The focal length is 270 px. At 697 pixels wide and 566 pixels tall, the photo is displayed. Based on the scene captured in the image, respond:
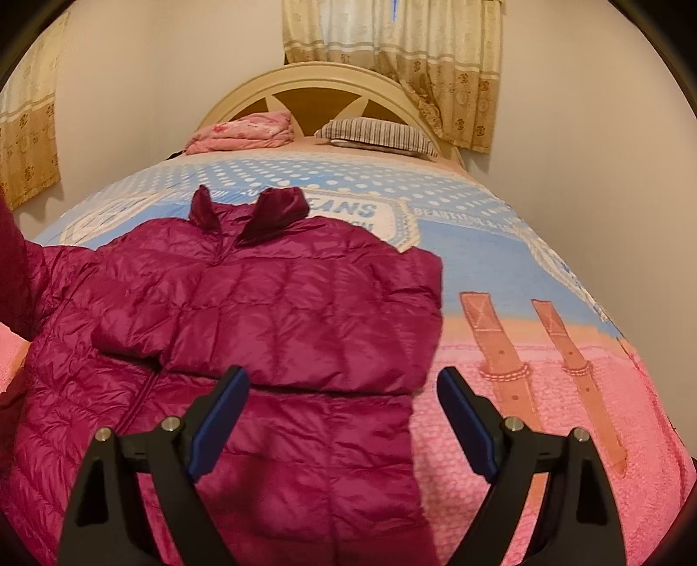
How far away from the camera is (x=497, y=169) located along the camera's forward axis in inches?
56.88

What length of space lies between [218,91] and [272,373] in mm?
2046

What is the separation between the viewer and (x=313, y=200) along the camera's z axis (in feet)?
1.70

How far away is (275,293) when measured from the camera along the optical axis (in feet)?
0.76

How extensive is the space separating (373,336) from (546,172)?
197.9cm

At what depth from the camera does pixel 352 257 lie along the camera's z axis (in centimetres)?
31.2

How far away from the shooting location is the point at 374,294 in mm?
250

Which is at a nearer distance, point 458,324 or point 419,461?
point 419,461

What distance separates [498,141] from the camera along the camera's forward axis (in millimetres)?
1323

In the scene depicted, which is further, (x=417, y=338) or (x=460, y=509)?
(x=417, y=338)

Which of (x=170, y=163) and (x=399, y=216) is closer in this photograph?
(x=399, y=216)

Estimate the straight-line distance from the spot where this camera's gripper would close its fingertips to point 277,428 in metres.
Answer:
0.06

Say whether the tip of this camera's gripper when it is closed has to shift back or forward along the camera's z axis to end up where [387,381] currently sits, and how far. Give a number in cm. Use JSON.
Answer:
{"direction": "forward", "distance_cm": 4.2}

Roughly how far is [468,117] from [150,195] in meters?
1.68

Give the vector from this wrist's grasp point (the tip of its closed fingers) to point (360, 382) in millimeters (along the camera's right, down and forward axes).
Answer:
(12, 19, 37)

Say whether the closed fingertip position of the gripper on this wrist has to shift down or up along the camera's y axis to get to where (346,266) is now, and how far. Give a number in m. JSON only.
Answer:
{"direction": "up", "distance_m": 0.067}

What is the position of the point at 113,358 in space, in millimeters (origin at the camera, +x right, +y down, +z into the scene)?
(-189, 51, 158)

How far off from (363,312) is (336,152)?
1066mm

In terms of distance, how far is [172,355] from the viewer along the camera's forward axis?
0.17 m

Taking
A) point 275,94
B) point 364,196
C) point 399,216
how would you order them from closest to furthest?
point 399,216 → point 364,196 → point 275,94

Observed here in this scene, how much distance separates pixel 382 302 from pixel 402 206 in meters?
0.37

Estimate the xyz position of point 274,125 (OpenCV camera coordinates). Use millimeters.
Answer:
(-363, -949, 1222)

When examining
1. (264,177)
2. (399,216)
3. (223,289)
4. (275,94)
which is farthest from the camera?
(275,94)

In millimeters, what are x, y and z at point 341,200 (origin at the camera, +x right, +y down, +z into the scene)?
(2, -200, 530)

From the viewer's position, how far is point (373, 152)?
1154 mm

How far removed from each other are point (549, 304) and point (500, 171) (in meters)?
1.65

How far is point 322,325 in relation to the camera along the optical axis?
0.658 ft
